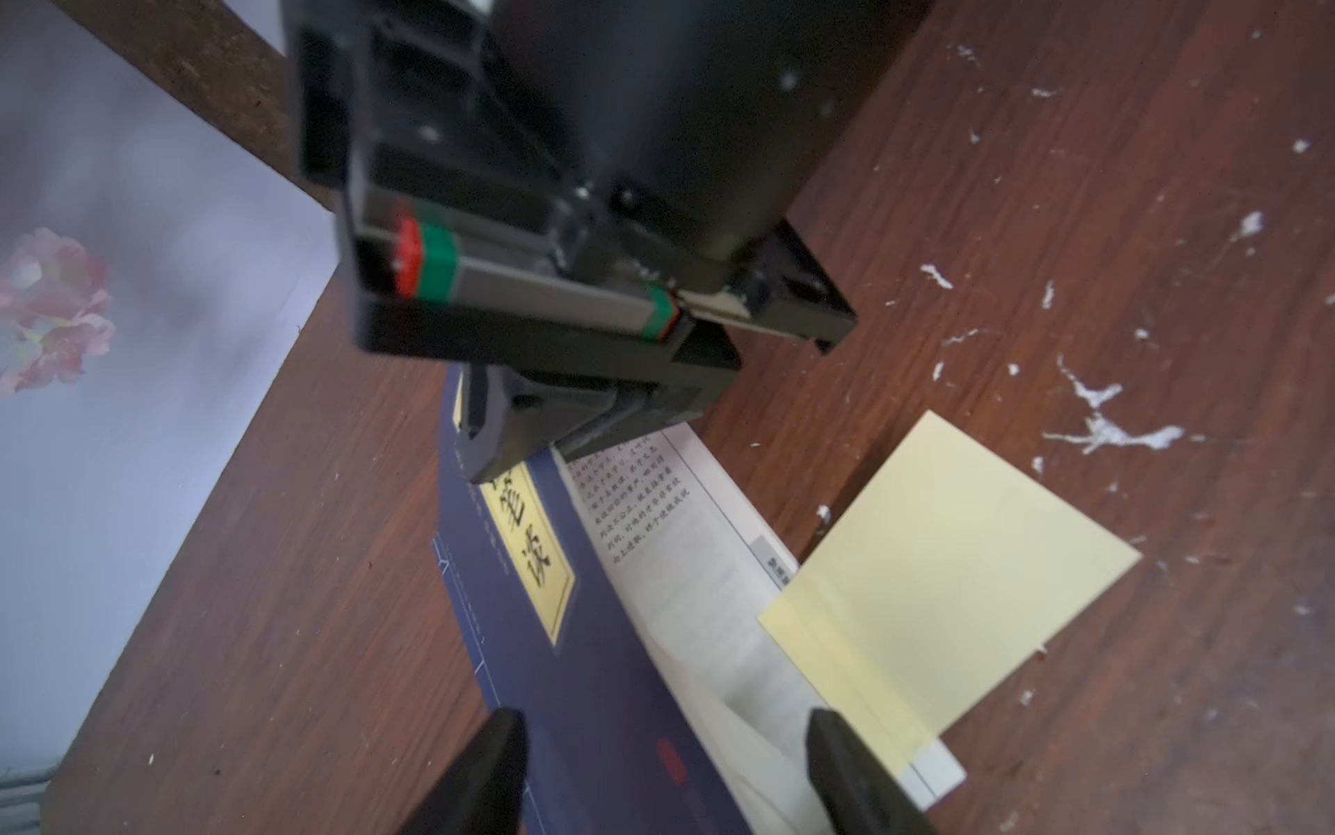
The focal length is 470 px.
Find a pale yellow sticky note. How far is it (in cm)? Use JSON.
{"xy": [957, 563], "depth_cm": 12.8}
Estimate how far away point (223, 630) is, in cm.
33.8
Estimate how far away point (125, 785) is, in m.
0.356
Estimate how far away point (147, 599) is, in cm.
44.3
